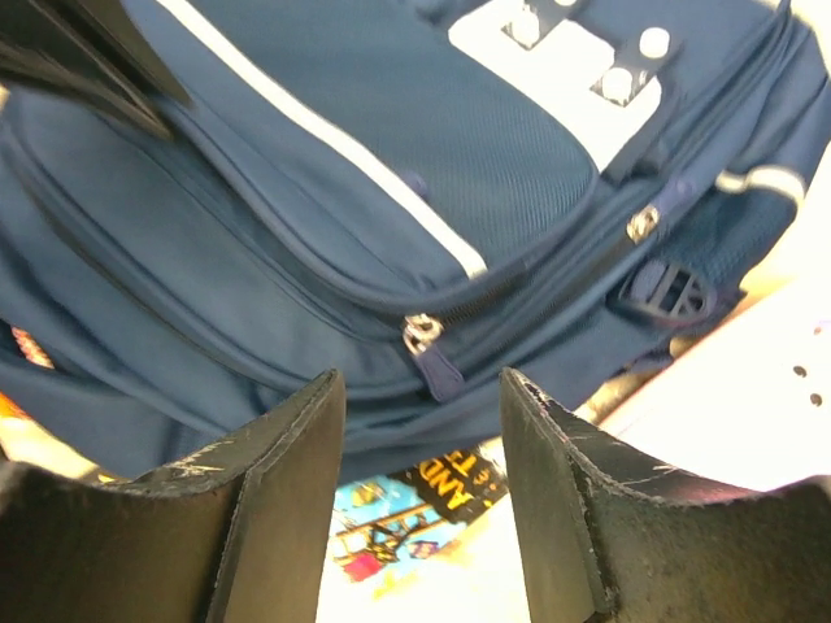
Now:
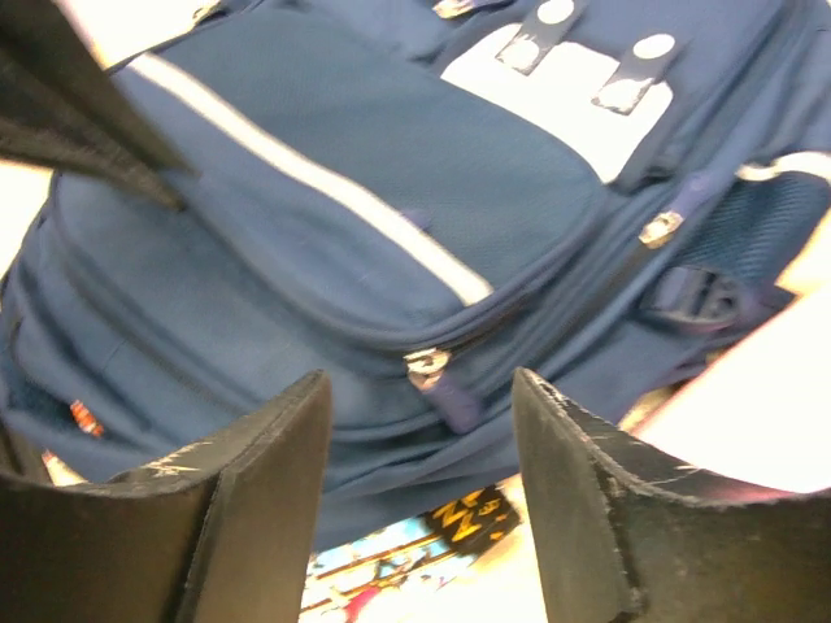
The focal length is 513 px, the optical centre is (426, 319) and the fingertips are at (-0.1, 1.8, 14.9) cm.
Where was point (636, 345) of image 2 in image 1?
[610, 332]
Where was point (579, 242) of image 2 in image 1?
[571, 226]
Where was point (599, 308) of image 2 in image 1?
[579, 292]
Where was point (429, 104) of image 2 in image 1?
[434, 67]
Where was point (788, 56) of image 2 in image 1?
[769, 73]
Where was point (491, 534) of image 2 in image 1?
[484, 501]
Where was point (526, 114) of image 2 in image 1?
[528, 92]
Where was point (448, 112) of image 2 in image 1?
[453, 78]
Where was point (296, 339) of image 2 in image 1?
[288, 291]
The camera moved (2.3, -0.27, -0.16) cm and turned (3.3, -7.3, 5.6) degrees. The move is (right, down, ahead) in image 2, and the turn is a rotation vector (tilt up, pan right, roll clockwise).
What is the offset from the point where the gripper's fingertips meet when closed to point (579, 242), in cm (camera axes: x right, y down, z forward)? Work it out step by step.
Match in image 1: (571, 226)
Lens distortion: small
Without the rotation = (571, 226) rotated by (-3.3, 7.3, -5.6) degrees = (634, 235)
Disparity in x = 634 − 579 = 55 px
Pixels from centre = 634 − 426 = 208 px
Depth = (focal length × move right − pixels from centre × move ahead) ÷ disparity = (513 × 2.3 − 208 × (-0.16)) ÷ 55 = (1179.9 − (-33.28)) ÷ 55 = 1213.18 ÷ 55 = 22.1 cm
Right of the camera = (x − centre x) × depth ÷ focal length = (579 − 426) × 22.1 ÷ 513 = 6.6 cm
Down from the camera = (y − centre y) × depth ÷ focal length = (242 − 319) × 22.1 ÷ 513 = -3.3 cm
From the fingertips = (right, down, depth) − fingertips = (6.6, -3.3, 22.1) − (-0.1, 1.8, 14.9) = (6.7, -5.1, 7.2) cm
If I closed now, would that point be between the fingertips? no
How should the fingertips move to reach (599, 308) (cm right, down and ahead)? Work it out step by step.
Match in image 1: (579, 292)
Lens distortion: small
Without the rotation = (579, 292) rotated by (-3.3, 7.3, -5.6) degrees = (651, 302)
Disparity in x = 651 − 599 = 52 px
Pixels from centre = 651 − 426 = 225 px
Depth = (focal length × move right − pixels from centre × move ahead) ÷ disparity = (513 × 2.3 − 225 × (-0.16)) ÷ 52 = (1179.9 − (-36)) ÷ 52 = 1215.9 ÷ 52 = 23.4 cm
Right of the camera = (x − centre x) × depth ÷ focal length = (599 − 426) × 23.4 ÷ 513 = 7.9 cm
Down from the camera = (y − centre y) × depth ÷ focal length = (308 − 319) × 23.4 ÷ 513 = -0.5 cm
From the fingertips = (right, down, depth) − fingertips = (7.9, -0.5, 23.4) − (-0.1, 1.8, 14.9) = (8.0, -2.3, 8.5) cm
If I closed now, would that point be between the fingertips? no
